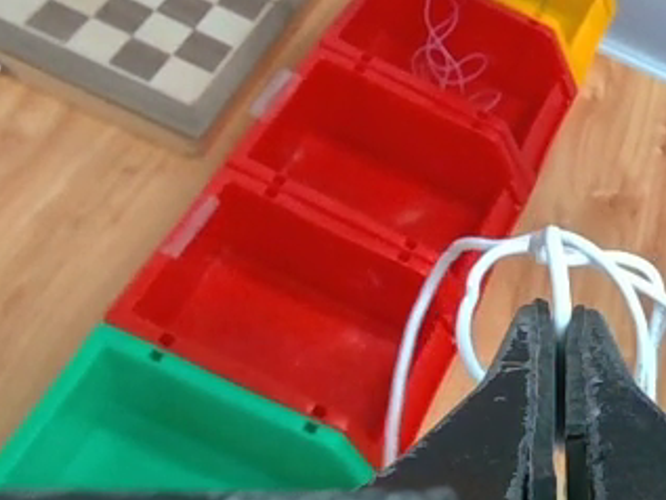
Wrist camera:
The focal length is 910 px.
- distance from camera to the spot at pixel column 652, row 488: 74 millimetres
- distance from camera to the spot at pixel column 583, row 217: 695 millimetres
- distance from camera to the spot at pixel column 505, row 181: 641 millimetres
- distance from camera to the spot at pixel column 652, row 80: 783 millimetres
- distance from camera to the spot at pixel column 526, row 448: 87 millimetres
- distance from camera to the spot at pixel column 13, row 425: 570 millimetres
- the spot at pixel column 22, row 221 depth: 637 millimetres
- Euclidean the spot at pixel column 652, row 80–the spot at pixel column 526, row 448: 765 millimetres
